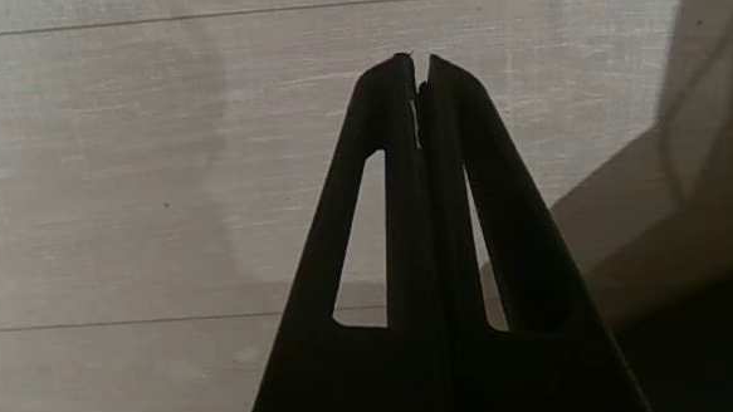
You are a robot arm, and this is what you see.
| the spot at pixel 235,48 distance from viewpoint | 17.2in |
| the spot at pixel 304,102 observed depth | 17.8in |
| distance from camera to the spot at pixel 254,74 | 17.5in |
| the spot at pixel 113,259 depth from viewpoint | 19.9in |
